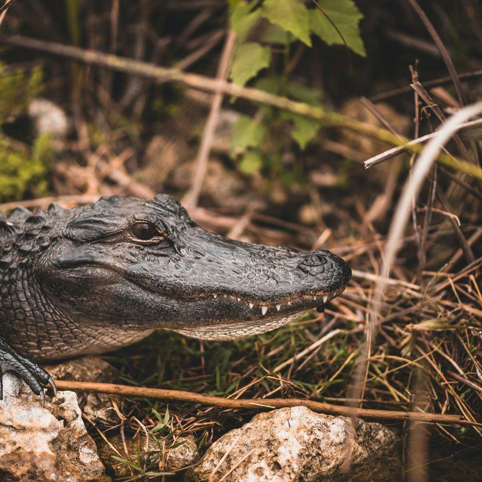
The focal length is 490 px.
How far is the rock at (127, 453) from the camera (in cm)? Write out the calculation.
Edge pixels: (97, 448), (158, 448)
Actual span: about 28.0 cm
Span in the image = 158 - 97 = 61 px
Depth = focal length * actual span / span in the image = 490 * 28.0 / 61 = 224.9 cm
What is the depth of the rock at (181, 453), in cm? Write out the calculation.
Edge pixels: (162, 453), (198, 453)
Actual span: about 16.5 cm
Span in the image = 198 - 162 = 36 px
Depth = focal length * actual span / span in the image = 490 * 16.5 / 36 = 224.6 cm
